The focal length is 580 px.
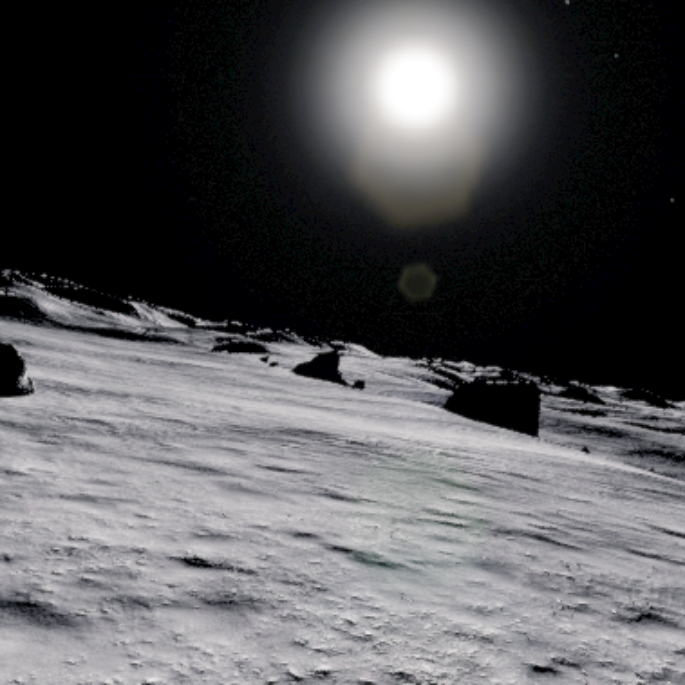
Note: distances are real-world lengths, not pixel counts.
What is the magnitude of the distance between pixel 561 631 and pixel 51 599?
5.18 meters

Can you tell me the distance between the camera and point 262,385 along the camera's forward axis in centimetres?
6238

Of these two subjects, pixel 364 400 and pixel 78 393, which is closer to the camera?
pixel 78 393

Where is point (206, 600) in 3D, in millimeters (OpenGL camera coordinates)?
(-1286, -2578, -5979)

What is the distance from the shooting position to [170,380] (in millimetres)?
50765

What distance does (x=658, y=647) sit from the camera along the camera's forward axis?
6137 mm

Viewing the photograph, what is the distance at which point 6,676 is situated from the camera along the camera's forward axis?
14.3 feet

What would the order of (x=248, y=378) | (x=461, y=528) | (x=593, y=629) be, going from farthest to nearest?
(x=248, y=378) > (x=461, y=528) > (x=593, y=629)

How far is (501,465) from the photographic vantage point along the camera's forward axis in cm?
2096

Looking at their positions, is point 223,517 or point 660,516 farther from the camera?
point 660,516

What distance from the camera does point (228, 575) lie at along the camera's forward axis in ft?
22.1

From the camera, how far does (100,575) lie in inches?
248

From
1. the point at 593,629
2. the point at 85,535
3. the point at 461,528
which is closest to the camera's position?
the point at 593,629

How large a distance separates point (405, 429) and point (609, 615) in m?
26.8

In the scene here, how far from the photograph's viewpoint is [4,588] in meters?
5.75

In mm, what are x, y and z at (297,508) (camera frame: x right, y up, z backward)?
(-694, -2890, -10140)

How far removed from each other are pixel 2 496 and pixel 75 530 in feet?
5.99

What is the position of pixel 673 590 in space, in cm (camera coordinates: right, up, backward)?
(510, -384, -831)

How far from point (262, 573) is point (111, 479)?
15.9ft

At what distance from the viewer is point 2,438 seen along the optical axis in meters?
13.4

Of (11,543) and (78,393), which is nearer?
(11,543)

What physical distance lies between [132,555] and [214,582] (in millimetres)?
1133

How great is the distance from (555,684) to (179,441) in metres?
12.8
